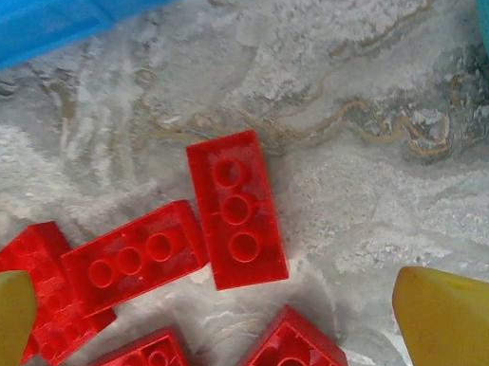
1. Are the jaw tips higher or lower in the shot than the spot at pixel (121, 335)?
higher
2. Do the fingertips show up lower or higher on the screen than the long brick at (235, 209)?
lower
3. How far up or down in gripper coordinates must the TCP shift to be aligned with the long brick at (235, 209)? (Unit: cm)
2.4 down
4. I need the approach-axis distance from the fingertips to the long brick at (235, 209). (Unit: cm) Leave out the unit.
6.9
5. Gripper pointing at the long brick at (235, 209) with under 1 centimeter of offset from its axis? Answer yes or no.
no
